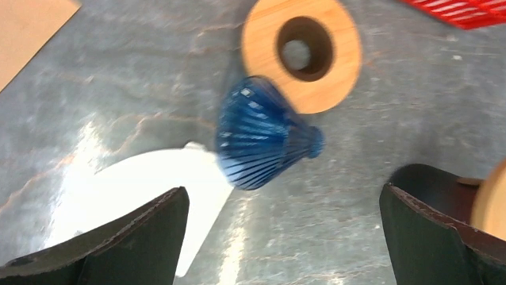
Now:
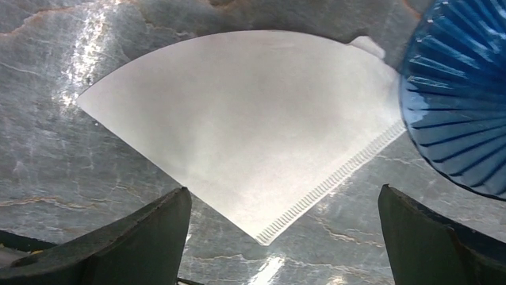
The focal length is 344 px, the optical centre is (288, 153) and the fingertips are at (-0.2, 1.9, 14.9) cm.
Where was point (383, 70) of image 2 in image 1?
[207, 154]
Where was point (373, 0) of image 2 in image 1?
[187, 127]
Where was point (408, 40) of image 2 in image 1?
[214, 137]
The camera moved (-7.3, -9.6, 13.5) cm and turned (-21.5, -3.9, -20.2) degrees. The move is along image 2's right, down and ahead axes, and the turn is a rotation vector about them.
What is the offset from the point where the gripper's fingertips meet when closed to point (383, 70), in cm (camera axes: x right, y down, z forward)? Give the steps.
Match in image 1: (207, 154)
Lens distortion: small
With the camera's turn undone = (207, 154) rotated by (21.5, 3.9, 20.2) degrees = (254, -5)
Disparity in x = 254 - 383 = -129 px
Pixels from centre = 254 - 288 = -34 px
Depth = (focal length × move right - pixels from centre × move ahead) / disparity = (344 × (-7.3) - (-34) × 13.5) / (-129) = (-2511.2 - (-459)) / (-129) = -2052.2 / (-129) = 15.9 cm
Right of the camera = (x - centre x) × depth / focal length = (383 - 288) × 15.9 / 344 = 4.4 cm
Down from the camera = (y - centre y) × depth / focal length = (70 - 153) × 15.9 / 344 = -3.8 cm
From the fingertips = (right, down, depth) - fingertips = (4.4, -3.8, 15.9) - (-0.2, 1.9, 14.9) = (4.6, -5.7, 1.0) cm
Is that point where the fingertips would close? no
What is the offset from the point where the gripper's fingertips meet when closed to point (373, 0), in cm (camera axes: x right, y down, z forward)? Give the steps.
Match in image 1: (187, 127)
Lens distortion: small
With the camera's turn undone = (187, 127) rotated by (21.5, 3.9, 20.2) degrees = (242, -44)
Disparity in x = 242 - 373 = -131 px
Pixels from centre = 242 - 288 = -46 px
Depth = (focal length × move right - pixels from centre × move ahead) / disparity = (344 × (-7.3) - (-46) × 13.5) / (-131) = (-2511.2 - (-621)) / (-131) = -1890.2 / (-131) = 14.4 cm
Right of the camera = (x - centre x) × depth / focal length = (373 - 288) × 14.4 / 344 = 3.6 cm
Down from the camera = (y - centre y) × depth / focal length = (0 - 153) × 14.4 / 344 = -6.4 cm
From the fingertips = (right, down, depth) - fingertips = (3.6, -6.4, 14.4) - (-0.2, 1.9, 14.9) = (3.8, -8.3, -0.5) cm
Is that point where the fingertips would close? no
